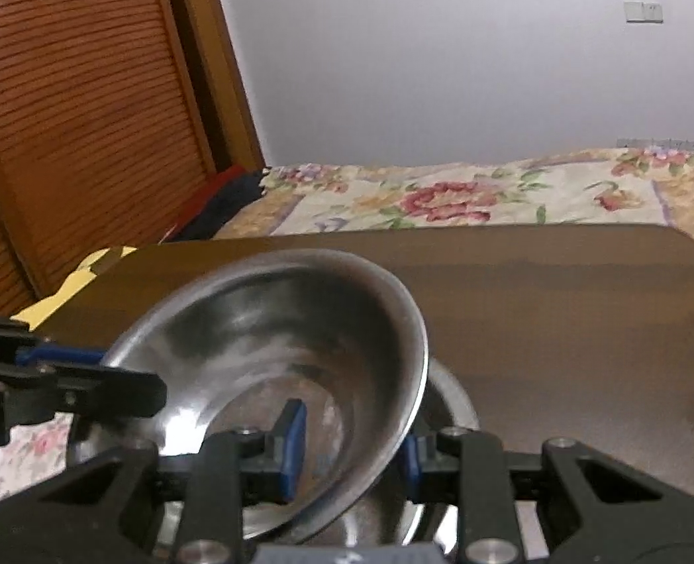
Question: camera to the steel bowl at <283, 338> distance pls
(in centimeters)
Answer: The depth is 19.7 cm.

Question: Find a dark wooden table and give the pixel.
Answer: <581, 325>

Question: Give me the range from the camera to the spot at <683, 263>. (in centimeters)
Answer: The spot at <683, 263> sits about 32.0 cm away.

